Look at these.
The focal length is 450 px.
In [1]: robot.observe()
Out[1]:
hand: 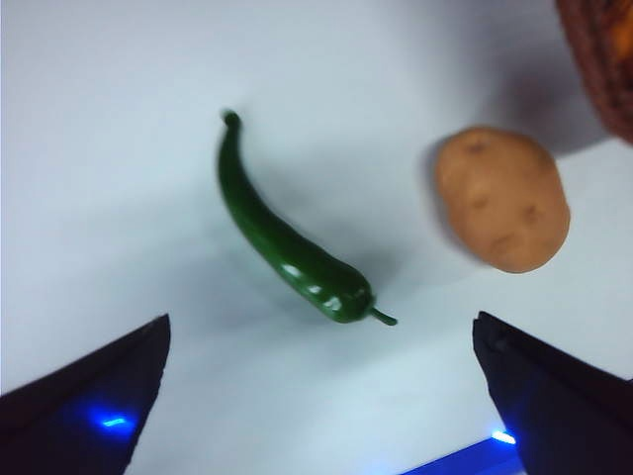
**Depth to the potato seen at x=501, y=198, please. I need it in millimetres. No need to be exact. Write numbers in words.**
two hundred forty millimetres

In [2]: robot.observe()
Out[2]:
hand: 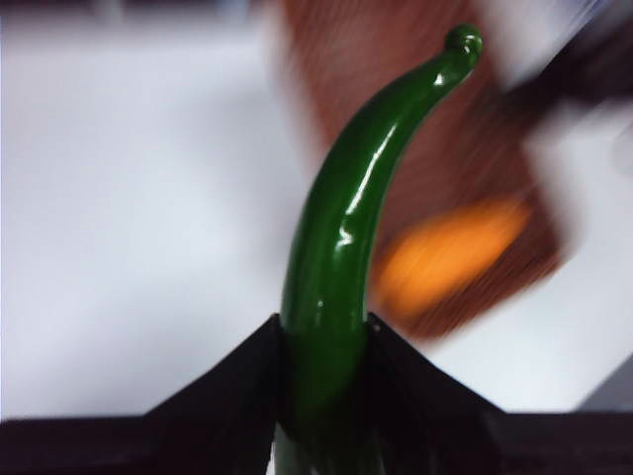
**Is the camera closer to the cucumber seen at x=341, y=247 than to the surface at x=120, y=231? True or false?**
true

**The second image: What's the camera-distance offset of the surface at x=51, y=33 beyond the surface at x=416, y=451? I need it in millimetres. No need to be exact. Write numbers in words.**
three hundred forty-nine millimetres

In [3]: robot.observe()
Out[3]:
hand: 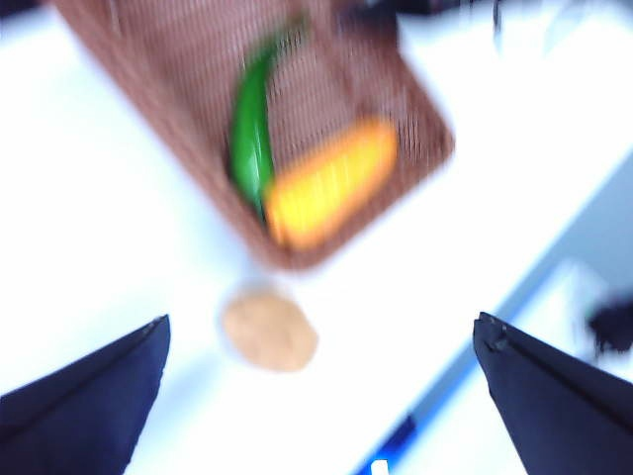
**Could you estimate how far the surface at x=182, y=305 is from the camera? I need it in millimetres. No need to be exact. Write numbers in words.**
three hundred eighty-eight millimetres

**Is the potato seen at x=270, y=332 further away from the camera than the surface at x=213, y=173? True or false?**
true

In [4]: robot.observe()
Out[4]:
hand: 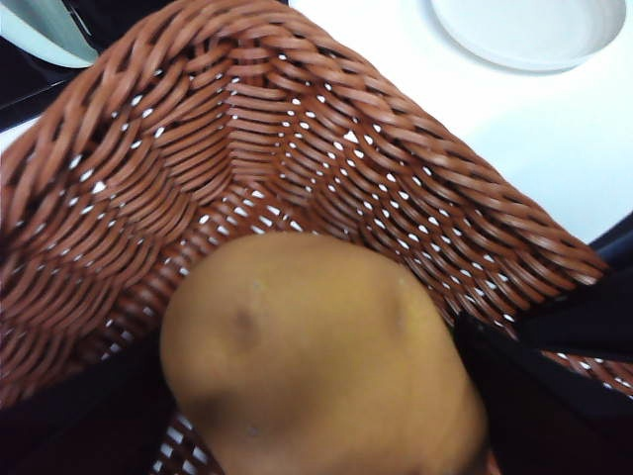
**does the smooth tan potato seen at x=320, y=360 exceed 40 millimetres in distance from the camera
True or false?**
true

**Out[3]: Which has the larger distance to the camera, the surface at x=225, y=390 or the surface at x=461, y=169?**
the surface at x=461, y=169

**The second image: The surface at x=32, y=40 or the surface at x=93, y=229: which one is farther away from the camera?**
the surface at x=32, y=40

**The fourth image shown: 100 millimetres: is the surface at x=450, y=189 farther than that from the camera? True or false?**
true

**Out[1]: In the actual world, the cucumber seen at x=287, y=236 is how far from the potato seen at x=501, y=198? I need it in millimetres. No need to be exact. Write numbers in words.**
one hundred eighteen millimetres

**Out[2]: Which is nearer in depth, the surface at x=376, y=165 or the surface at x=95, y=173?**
the surface at x=376, y=165

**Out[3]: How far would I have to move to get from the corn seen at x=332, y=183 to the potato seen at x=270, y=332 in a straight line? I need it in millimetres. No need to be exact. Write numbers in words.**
one hundred forty millimetres

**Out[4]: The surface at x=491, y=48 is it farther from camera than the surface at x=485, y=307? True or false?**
true

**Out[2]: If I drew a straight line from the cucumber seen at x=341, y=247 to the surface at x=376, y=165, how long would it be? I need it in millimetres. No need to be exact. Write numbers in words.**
twenty-two millimetres

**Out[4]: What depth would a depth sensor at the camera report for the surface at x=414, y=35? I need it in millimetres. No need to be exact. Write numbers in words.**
four hundred sixty millimetres

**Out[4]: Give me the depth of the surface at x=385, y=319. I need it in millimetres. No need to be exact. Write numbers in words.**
eighty-seven millimetres

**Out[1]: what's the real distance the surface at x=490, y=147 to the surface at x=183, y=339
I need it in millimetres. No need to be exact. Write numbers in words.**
two hundred ten millimetres

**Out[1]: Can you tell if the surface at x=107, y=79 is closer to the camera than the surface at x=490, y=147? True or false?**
false

